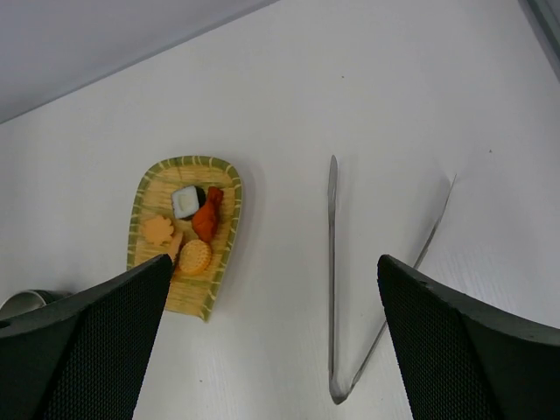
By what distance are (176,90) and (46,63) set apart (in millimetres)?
248

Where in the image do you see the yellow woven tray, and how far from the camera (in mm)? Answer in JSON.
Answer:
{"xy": [136, 219], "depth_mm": 480}

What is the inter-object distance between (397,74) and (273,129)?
0.581 feet

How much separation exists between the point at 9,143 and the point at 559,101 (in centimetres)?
88.9

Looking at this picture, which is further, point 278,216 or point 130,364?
point 278,216

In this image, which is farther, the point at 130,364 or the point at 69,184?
the point at 69,184

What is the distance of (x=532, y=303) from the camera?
33.6 centimetres

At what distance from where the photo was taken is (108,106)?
1.966ft

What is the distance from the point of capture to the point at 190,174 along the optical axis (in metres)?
0.483

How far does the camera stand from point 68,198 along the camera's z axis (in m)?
0.576

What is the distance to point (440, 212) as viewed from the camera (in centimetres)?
38.3

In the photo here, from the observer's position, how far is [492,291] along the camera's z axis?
34.9 cm

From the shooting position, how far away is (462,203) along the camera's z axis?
0.378 metres

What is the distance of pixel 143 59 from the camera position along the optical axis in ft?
1.973

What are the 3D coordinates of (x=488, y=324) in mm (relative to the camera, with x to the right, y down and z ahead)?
(48, 26, 78)

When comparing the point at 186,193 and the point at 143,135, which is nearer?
the point at 186,193

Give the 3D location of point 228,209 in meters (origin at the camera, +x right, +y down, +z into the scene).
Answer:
(-0.067, -0.004, 0.450)

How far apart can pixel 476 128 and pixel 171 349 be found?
0.466 m
